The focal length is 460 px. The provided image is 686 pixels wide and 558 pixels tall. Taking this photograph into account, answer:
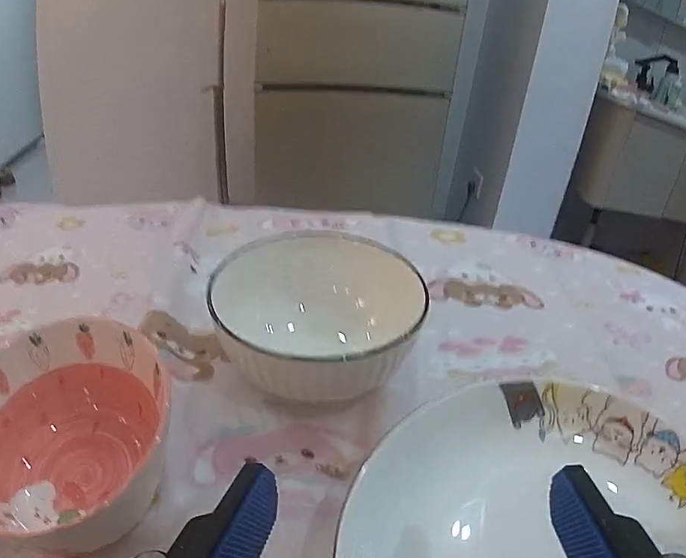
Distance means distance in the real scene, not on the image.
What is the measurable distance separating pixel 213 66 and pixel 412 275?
135.1 centimetres

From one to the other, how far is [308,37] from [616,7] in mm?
909

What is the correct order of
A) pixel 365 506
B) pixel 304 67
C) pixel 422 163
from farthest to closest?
pixel 422 163 → pixel 304 67 → pixel 365 506

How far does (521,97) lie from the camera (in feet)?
4.12

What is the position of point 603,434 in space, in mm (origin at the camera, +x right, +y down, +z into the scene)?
(138, 80, 206)

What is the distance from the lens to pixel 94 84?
1387 millimetres

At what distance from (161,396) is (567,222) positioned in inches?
82.02

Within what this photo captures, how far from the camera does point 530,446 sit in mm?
206

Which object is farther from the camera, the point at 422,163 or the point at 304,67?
the point at 422,163

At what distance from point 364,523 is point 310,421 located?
0.275 feet

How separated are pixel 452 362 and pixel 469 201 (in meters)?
1.45

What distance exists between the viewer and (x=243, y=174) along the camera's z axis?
1485mm

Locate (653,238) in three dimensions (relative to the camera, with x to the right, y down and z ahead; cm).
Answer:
(160.0, -26.9, 202.2)

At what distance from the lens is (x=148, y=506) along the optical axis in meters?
0.17

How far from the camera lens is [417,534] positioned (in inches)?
6.77

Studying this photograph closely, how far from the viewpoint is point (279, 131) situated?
1170 mm

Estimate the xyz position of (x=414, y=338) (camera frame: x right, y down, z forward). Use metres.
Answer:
(0.034, 0.028, 0.218)

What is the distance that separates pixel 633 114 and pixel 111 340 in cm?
157.7

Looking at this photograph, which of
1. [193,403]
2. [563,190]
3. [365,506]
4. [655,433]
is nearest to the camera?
[365,506]

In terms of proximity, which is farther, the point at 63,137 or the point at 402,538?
the point at 63,137

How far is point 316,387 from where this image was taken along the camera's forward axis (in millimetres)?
211

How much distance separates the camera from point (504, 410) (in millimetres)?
210

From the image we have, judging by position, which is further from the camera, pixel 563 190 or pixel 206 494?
pixel 563 190
